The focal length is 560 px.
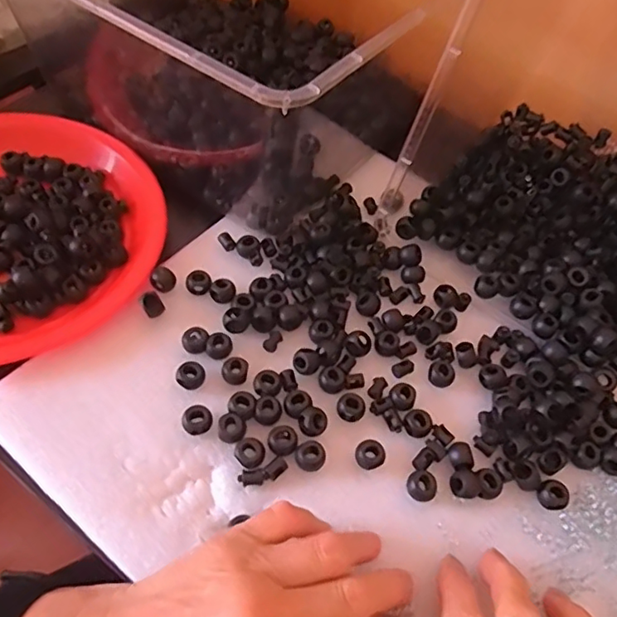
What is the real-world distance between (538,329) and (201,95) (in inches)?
12.65

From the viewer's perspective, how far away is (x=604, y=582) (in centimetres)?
31.4

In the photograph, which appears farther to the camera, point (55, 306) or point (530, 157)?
point (530, 157)

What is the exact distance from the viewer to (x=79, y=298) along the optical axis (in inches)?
15.28

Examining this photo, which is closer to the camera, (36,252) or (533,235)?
(36,252)

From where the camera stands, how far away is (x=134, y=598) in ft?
0.853

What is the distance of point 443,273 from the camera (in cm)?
42.7

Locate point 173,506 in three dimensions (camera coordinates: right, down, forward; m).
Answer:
(-0.077, 0.113, 0.320)

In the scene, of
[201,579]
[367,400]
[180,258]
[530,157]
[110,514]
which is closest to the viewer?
[201,579]

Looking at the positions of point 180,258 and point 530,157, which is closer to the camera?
point 180,258

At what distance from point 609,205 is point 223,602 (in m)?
0.396

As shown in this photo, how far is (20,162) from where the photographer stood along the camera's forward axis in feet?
1.469

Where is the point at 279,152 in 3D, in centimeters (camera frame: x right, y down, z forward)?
(-2.3, -12.8, 45.8)

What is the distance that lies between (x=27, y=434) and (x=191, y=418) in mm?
95

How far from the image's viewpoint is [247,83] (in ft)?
1.001

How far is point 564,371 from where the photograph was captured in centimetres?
37.8

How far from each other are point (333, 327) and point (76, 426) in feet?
0.566

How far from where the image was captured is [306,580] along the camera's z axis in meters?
0.259

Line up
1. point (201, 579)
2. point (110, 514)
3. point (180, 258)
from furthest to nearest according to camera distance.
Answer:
point (180, 258)
point (110, 514)
point (201, 579)

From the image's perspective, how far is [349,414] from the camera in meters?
0.351

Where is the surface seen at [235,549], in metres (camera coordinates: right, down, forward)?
(-0.034, 0.113, 0.262)

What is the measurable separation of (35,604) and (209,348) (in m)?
0.166

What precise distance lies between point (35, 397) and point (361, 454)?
0.201 m
